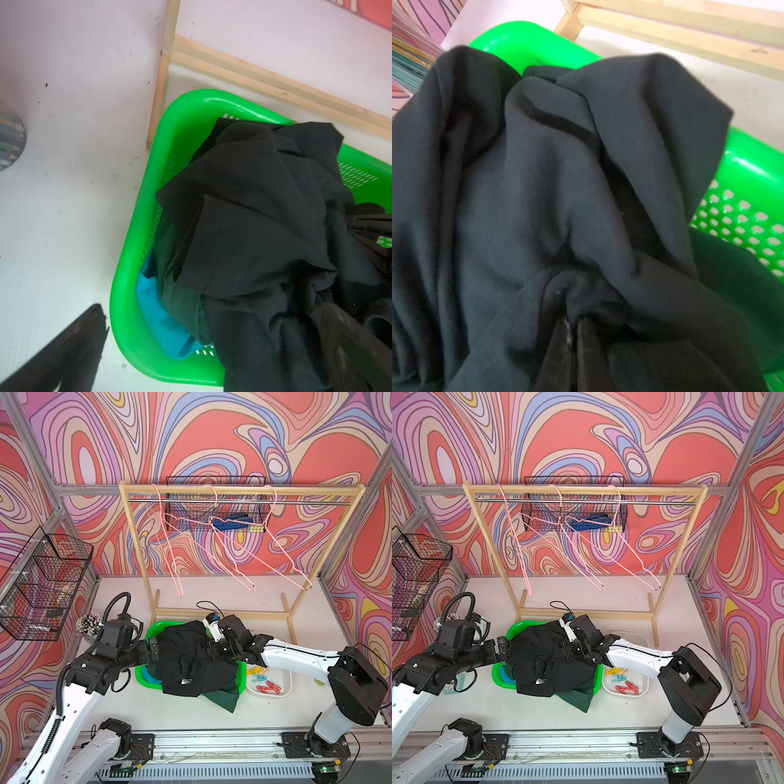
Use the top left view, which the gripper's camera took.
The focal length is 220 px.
**Tell me whether the turquoise shirt @ (163, 315) is left or right of the end effector.**
left

**How far away along the pointing direction is the turquoise shirt @ (163, 315) from the gripper fingertips? (Unit: cm) Leave out the unit.**
6.4

